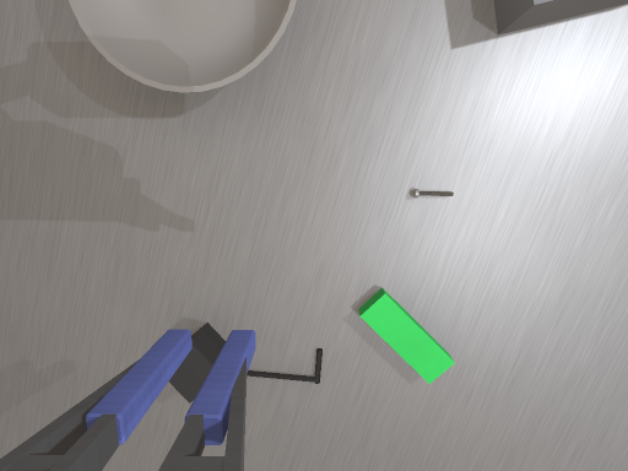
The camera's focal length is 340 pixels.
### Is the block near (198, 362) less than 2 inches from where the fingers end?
no

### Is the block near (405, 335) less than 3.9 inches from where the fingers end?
no

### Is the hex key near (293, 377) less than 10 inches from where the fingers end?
yes

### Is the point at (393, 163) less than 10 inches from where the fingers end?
yes

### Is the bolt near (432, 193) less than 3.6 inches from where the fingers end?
no

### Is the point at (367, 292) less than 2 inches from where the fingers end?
no

